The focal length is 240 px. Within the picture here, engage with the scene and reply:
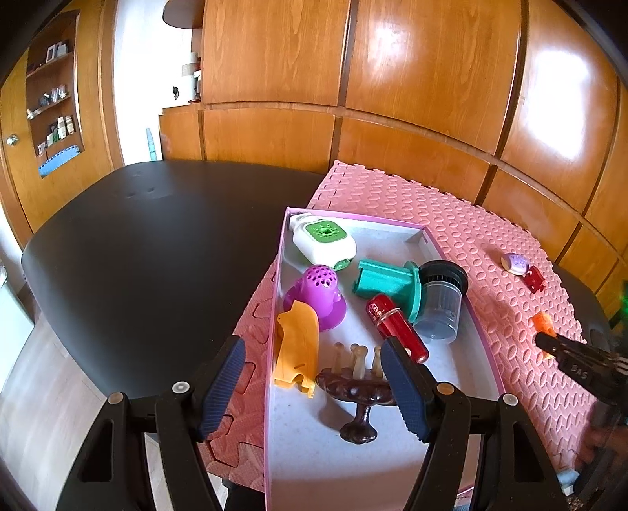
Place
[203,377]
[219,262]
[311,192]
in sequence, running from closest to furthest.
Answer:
[203,377]
[219,262]
[311,192]

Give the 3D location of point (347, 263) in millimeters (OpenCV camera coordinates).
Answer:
(33, -10, 228)

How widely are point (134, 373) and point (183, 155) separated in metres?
0.70

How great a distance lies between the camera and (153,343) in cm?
19.1

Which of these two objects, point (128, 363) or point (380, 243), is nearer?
point (128, 363)

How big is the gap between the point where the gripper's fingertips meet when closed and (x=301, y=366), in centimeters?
3.6

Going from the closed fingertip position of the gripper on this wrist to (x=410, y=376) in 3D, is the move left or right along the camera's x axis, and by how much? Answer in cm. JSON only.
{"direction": "right", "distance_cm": 3.8}

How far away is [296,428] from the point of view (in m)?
0.14

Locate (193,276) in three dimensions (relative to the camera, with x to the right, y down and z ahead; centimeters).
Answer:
(-14.0, 0.2, 25.9)

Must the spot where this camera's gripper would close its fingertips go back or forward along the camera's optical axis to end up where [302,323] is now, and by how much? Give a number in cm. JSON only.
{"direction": "forward", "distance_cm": 4.2}

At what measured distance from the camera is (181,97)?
54.9 centimetres

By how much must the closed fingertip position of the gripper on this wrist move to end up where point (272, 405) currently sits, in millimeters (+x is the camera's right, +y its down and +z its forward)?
(-28, 56, 19)

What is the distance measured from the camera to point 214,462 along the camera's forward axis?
116 millimetres

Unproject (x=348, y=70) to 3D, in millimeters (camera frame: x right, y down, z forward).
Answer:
(76, -434, 376)

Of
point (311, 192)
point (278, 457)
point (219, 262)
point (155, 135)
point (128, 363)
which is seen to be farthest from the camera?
point (155, 135)

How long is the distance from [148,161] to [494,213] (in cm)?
106.1

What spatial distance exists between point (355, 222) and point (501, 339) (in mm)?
236

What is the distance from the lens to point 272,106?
47.5cm

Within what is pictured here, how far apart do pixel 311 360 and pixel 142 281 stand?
23.7cm

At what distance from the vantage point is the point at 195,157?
0.61 m

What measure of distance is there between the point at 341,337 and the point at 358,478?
0.384 ft

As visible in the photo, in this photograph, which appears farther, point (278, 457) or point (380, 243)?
point (380, 243)

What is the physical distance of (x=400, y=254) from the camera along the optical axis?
0.29 meters

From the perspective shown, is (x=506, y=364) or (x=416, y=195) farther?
(x=416, y=195)

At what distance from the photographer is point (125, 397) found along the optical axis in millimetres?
59

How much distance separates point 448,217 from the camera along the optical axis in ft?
1.32

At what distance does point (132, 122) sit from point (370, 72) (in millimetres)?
1637
